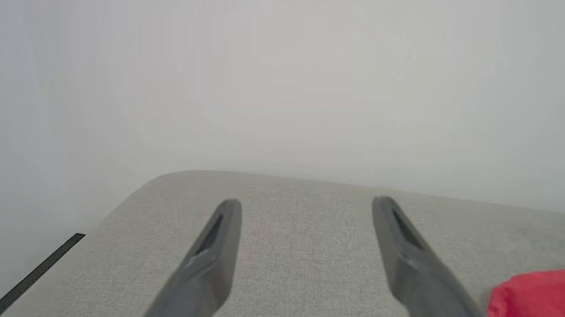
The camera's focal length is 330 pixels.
Report the depth value at point [285, 249]. Give it in centimeters. Format: JSON
=> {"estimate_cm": 36.7}
Report the depth value at point [472, 31]. Give it in centimeters. Format: JSON
=> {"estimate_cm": 55.3}
Report the depth value at point [92, 144]. Give it in centimeters. Format: JSON
=> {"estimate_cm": 73.3}
Report the depth value at point [289, 305]. Give it in centimeters. Format: JSON
=> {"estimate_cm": 30.4}
